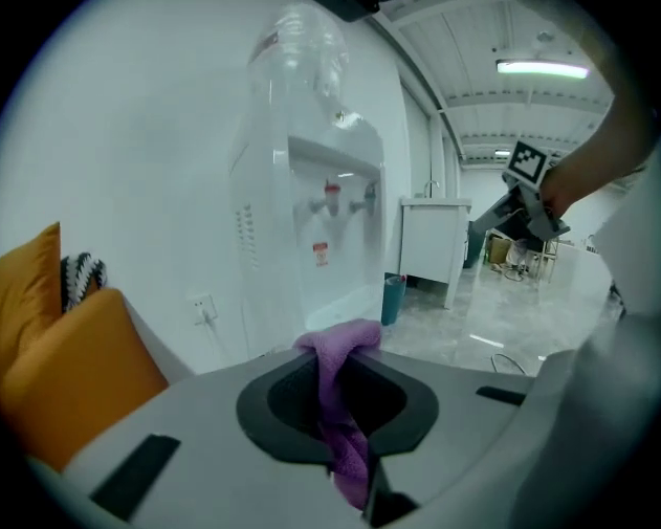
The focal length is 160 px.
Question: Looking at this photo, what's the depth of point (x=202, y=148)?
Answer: Around 13.8 inches

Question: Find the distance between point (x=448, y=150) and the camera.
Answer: Around 110.7 inches

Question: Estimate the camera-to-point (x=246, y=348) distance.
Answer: Around 22.9 inches

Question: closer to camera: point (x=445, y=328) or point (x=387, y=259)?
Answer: Point (x=445, y=328)

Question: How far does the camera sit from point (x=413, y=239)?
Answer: Around 47.7 inches

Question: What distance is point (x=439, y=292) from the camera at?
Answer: Around 53.2 inches

